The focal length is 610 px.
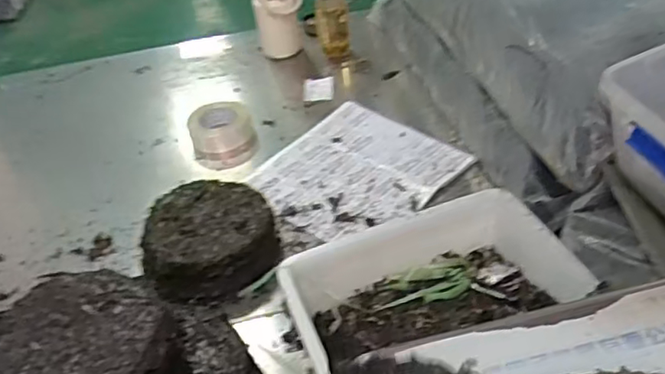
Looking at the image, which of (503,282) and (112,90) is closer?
(503,282)

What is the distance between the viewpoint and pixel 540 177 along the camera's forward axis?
96.7cm

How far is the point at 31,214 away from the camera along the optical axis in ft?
3.71

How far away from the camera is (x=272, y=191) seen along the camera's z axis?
3.697 feet

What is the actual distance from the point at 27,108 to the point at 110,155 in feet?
1.00

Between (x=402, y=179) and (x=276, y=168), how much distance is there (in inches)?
9.56

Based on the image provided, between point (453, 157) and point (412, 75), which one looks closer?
point (453, 157)

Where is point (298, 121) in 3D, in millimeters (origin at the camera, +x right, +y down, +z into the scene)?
(-71, -139, 1310)

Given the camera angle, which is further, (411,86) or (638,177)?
(411,86)

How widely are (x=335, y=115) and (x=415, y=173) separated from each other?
256mm

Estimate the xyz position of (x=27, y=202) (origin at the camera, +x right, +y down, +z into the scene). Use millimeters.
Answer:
(-570, 29, 1160)

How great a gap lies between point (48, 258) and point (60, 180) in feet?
0.70

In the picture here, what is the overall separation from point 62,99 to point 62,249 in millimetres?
520

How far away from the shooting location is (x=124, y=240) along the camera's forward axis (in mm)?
1067

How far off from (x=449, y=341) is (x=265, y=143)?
792 mm

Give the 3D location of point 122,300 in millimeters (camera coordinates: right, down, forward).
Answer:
(-253, 138, 745)

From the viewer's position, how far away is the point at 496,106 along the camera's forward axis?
1.06 meters

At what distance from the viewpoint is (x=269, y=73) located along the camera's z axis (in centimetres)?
145.7

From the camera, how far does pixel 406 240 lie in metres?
0.89

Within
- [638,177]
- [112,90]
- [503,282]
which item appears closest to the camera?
[638,177]

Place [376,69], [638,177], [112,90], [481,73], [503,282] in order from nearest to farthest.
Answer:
[638,177]
[503,282]
[481,73]
[112,90]
[376,69]

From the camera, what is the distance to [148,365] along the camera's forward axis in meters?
0.68

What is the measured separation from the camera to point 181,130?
1333mm
